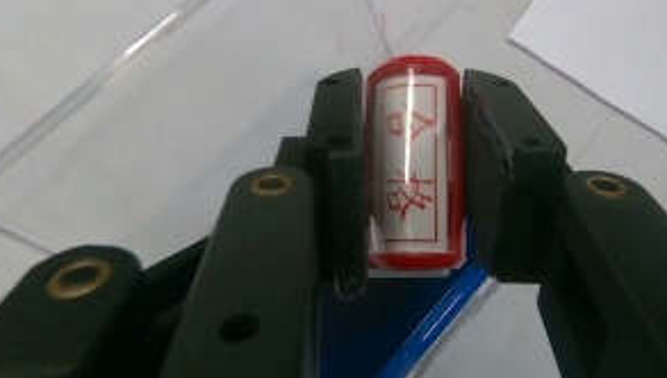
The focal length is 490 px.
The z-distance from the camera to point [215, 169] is 0.23m.
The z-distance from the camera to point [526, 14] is 0.23m.
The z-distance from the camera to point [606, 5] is 0.23m.
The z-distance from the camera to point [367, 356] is 0.18m.
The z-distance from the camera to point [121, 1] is 0.26m.
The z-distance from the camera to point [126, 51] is 0.25m.
